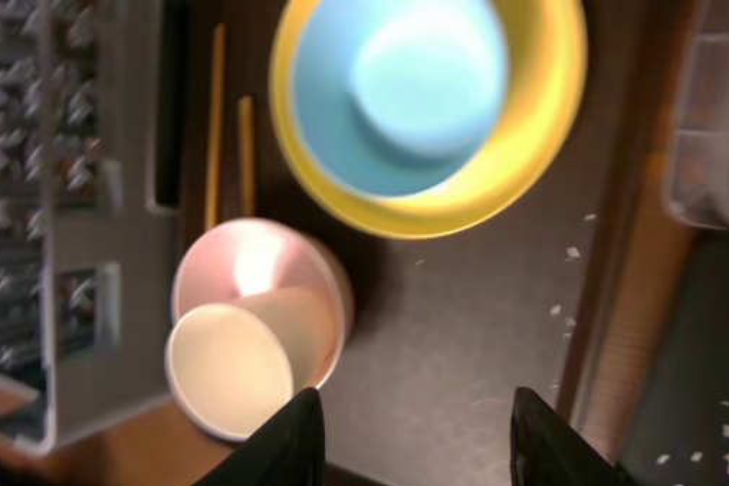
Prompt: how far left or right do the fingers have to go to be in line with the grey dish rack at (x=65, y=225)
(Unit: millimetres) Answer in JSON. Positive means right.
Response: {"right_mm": -214}

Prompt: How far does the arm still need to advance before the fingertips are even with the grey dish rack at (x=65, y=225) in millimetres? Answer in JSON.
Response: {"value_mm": 193}

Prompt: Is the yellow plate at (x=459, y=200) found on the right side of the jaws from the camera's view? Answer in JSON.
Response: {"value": true}

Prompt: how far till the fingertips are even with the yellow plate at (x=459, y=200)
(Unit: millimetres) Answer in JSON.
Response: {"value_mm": 192}

